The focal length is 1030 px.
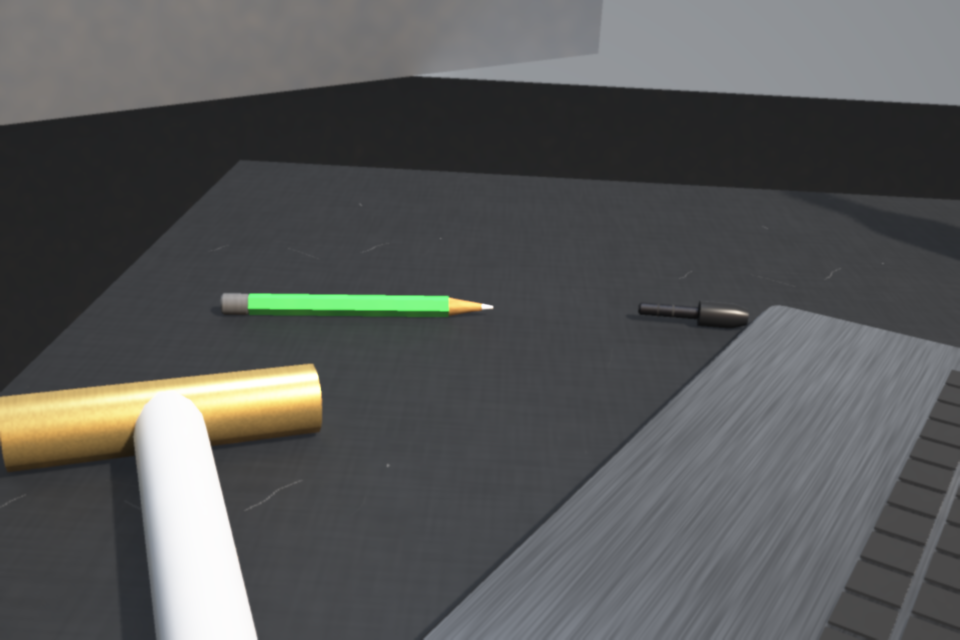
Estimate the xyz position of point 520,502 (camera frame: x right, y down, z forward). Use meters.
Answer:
(0.014, 0.064, 0.364)

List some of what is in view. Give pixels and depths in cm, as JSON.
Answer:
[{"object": "hammer", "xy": [172, 472], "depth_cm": 32.3}, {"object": "pencil", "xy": [345, 305], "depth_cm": 50.5}]

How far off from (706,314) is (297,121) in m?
3.62

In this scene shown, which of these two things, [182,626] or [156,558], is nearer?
[182,626]

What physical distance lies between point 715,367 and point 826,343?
0.217ft

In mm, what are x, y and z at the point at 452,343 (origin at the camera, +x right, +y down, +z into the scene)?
(-13, 11, 486)

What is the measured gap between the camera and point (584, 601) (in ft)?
0.97

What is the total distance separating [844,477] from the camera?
36.6 centimetres

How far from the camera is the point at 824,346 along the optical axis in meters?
0.47

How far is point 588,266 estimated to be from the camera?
595 mm

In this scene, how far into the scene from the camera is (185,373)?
0.44 m

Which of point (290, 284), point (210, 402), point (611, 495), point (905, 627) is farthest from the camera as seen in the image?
point (290, 284)

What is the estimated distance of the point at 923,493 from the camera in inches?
14.05

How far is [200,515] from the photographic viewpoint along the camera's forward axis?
0.30 meters

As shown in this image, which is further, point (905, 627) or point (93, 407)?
point (93, 407)

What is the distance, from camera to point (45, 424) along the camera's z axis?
0.36 m

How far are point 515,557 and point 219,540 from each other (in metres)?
0.09

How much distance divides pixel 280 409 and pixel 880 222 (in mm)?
484
